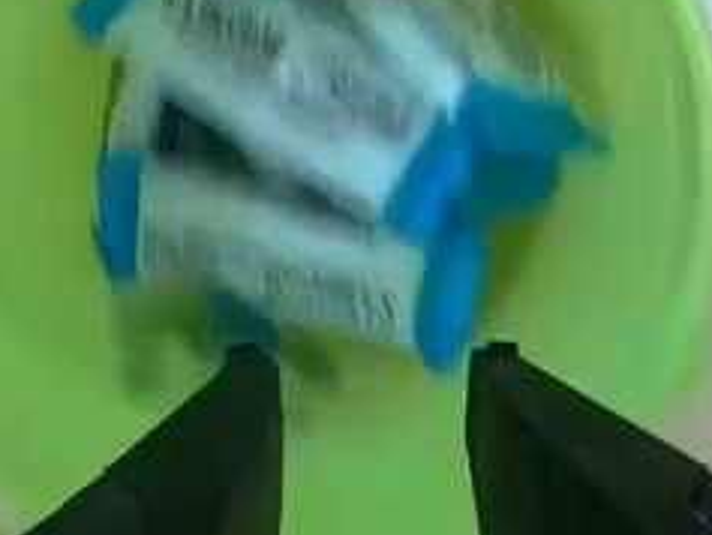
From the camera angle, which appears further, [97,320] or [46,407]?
[97,320]

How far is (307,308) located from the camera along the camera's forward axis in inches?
9.25

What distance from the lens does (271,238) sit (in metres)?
0.22

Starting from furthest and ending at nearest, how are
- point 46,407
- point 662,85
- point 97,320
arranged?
point 97,320, point 46,407, point 662,85

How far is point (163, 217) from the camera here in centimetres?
22.9

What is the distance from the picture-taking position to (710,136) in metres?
0.15

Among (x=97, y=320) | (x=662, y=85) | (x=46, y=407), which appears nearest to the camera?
(x=662, y=85)

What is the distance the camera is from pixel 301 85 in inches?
8.20

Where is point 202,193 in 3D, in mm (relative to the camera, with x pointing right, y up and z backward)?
(-36, 17, -224)

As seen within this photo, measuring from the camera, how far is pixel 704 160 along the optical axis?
0.489ft

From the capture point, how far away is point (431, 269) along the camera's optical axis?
0.695 feet

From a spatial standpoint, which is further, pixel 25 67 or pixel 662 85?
pixel 25 67

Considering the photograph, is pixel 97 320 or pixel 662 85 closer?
pixel 662 85

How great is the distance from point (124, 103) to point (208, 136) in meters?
0.02

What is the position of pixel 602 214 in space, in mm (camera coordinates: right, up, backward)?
(46, 10, -187)

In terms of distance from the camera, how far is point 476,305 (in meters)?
0.22

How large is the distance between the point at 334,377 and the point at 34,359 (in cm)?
7.4

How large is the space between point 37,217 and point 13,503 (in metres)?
0.07

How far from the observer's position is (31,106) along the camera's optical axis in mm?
213

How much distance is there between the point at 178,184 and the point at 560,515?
0.532ft

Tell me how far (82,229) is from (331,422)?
0.08 m

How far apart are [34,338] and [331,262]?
0.217 ft

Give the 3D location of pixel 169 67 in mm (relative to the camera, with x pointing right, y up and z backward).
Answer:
(-42, 44, -212)
